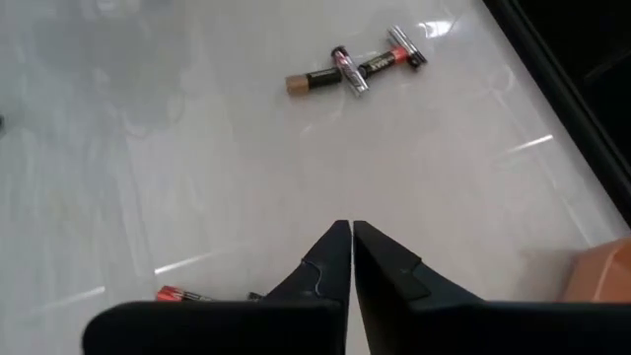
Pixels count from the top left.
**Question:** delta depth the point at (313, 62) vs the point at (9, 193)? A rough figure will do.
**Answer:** 8 centimeters

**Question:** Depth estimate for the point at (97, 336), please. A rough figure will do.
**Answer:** 4 centimeters

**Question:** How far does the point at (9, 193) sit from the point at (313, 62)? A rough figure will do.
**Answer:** 25 centimeters

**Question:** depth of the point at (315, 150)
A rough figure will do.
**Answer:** 26 centimeters

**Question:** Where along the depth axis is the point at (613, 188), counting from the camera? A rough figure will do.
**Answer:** 29 centimeters

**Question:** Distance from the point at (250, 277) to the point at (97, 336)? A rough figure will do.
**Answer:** 19 centimeters

